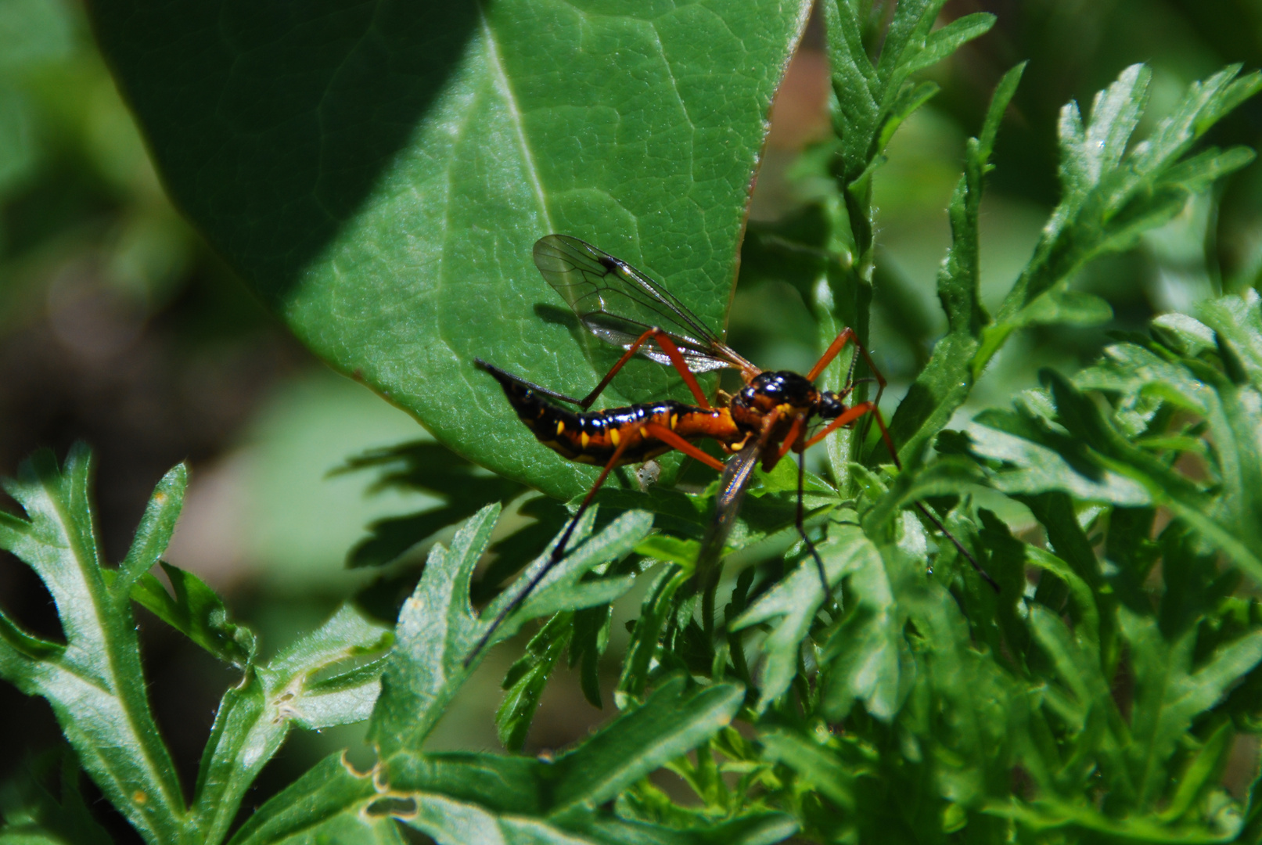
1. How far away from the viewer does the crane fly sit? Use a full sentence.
The camera sees the crane fly at a depth of 9.0cm.
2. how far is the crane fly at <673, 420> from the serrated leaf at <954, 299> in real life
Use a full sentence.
Taking depth into account, the serrated leaf at <954, 299> and the crane fly at <673, 420> are 2.0cm apart.
